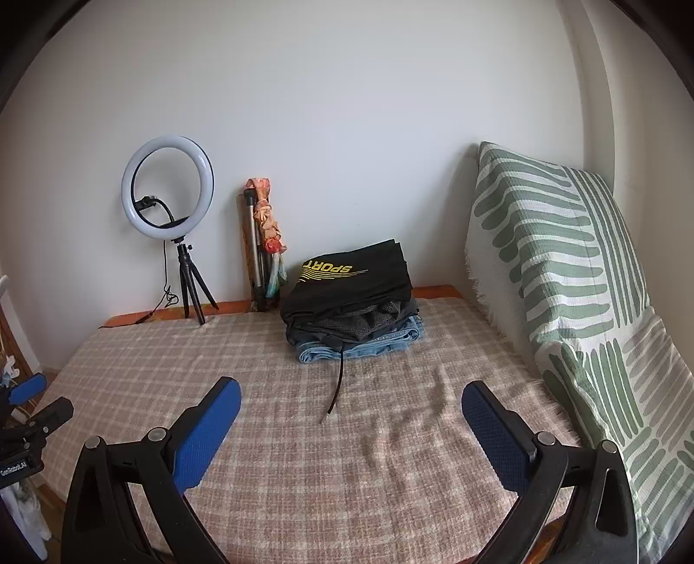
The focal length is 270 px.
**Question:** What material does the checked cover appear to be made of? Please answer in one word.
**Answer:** Fabric

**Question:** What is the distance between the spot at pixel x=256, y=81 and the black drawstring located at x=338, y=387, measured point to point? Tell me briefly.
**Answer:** My estimate is 693 millimetres.

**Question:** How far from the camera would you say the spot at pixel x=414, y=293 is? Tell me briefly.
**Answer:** I'd say 724 millimetres.

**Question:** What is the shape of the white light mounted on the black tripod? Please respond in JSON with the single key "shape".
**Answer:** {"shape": "ring"}

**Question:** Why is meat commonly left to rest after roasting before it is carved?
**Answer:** Resting allows the juices to redistribute through the meat, so that less liquid is lost when it is carved.

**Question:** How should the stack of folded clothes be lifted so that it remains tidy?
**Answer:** It should be supported from underneath and kept level so that the folded layers do not slide apart.

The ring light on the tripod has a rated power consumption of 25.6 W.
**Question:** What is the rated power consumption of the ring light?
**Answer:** The rated power consumption of the ring light is 25.6 W.

